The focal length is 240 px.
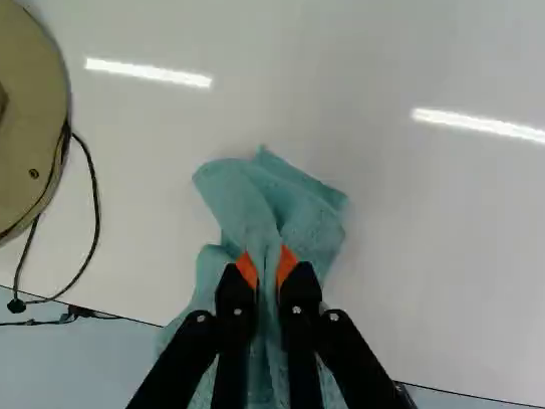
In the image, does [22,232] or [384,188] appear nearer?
[384,188]

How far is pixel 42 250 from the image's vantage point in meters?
0.303

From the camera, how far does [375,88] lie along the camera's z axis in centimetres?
26.4

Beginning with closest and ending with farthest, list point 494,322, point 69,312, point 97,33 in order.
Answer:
point 494,322 → point 97,33 → point 69,312

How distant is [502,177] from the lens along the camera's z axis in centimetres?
25.3

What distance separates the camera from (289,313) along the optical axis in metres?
0.122

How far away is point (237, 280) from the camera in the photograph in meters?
0.131

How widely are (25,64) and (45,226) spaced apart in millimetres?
200

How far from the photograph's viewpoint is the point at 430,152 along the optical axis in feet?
0.851

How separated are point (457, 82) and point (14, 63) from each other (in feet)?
1.658

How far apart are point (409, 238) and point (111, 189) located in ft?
1.159

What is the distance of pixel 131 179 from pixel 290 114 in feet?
0.674

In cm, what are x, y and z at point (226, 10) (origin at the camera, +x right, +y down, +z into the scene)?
(-5.3, -22.0, 27.9)

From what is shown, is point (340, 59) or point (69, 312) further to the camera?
point (69, 312)

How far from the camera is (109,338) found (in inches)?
44.98

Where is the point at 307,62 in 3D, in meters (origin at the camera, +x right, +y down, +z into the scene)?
(0.039, -0.155, 0.271)

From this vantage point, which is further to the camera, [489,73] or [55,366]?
[55,366]

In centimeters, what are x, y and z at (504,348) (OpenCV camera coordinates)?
(24.9, 15.4, 24.9)

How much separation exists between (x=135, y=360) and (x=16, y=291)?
1.109m

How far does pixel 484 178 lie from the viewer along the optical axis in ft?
0.835

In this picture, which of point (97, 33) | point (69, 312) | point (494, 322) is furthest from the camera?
point (69, 312)

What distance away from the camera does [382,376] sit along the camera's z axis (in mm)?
94

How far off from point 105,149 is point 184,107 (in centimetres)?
11.3
